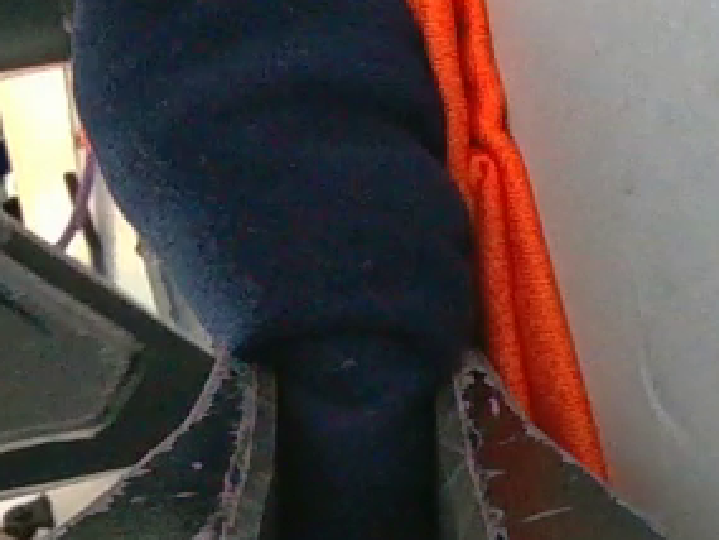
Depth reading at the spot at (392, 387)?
11.3 centimeters
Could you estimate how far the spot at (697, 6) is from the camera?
8.9 centimeters
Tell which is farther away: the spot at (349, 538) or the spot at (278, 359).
the spot at (278, 359)
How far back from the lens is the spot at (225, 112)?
12.2 centimeters
